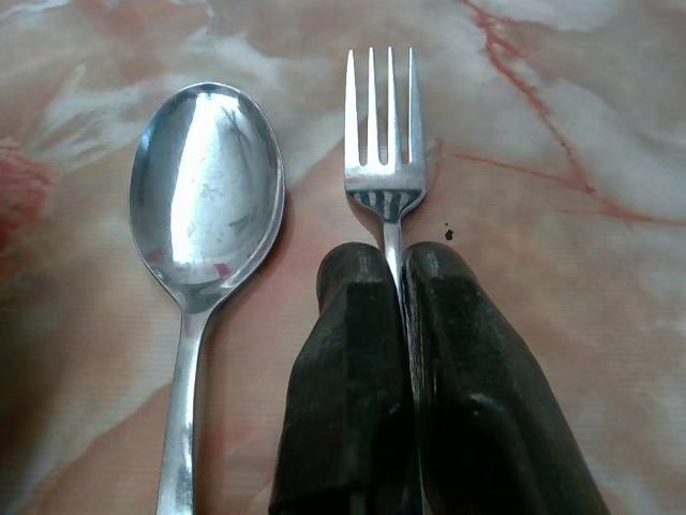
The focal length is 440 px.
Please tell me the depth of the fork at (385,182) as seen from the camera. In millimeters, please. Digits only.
118
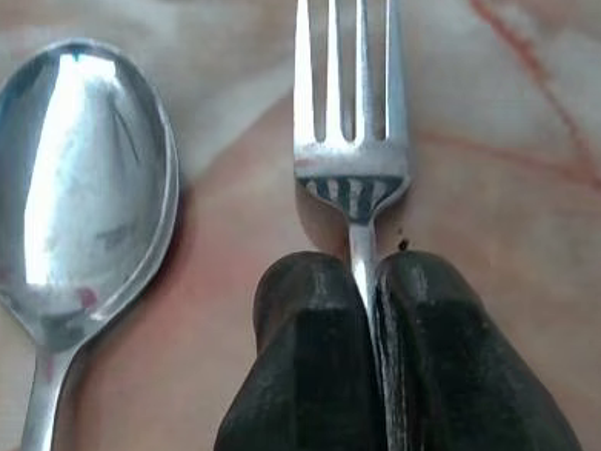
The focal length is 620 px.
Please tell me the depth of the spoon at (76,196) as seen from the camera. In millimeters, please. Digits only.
105
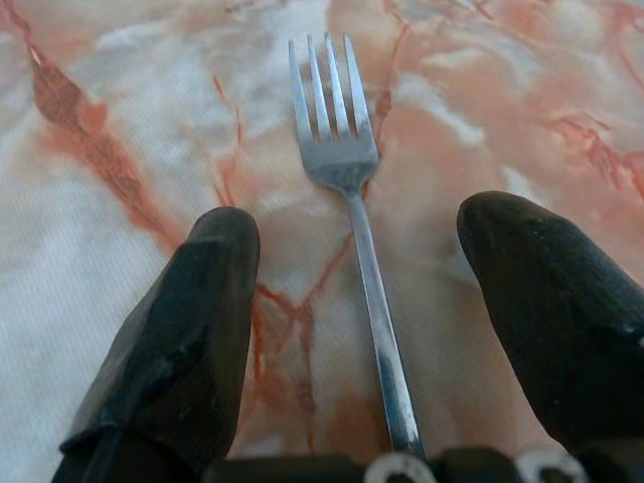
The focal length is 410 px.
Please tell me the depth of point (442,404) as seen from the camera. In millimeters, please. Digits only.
95
